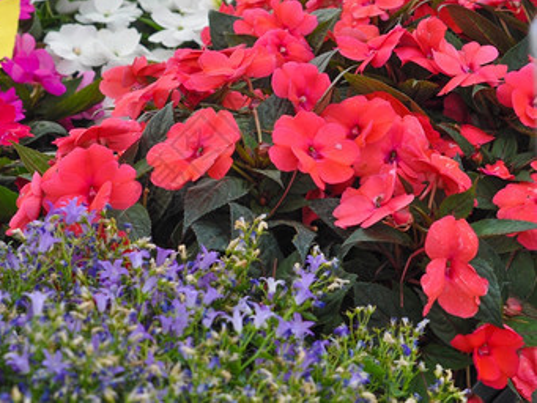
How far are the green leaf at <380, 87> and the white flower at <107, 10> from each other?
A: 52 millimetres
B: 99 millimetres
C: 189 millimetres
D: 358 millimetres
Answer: D: 358 millimetres
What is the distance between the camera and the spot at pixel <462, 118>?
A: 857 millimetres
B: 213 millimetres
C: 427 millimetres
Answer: A: 857 millimetres
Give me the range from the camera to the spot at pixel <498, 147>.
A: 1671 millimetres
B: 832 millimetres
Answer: B: 832 millimetres
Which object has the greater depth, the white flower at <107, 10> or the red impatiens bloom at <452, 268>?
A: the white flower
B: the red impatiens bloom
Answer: A: the white flower
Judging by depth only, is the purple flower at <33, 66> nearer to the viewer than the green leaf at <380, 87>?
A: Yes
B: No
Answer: B: No
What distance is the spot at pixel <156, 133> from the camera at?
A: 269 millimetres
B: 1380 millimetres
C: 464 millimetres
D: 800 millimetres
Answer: D: 800 millimetres
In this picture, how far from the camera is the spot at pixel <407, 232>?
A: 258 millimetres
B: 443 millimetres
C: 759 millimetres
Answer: C: 759 millimetres
